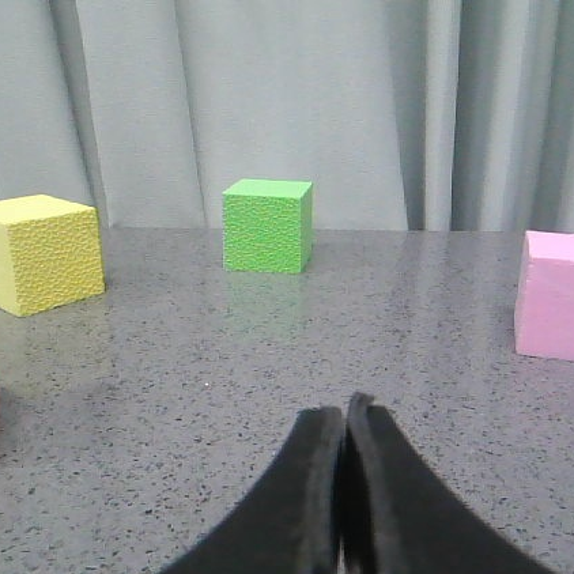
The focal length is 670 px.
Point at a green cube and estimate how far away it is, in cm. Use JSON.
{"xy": [267, 214], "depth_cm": 49.7}
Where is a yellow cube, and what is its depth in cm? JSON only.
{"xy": [31, 248], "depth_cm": 41.1}
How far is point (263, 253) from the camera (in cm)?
50.9
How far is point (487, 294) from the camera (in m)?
0.483
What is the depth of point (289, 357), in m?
0.374
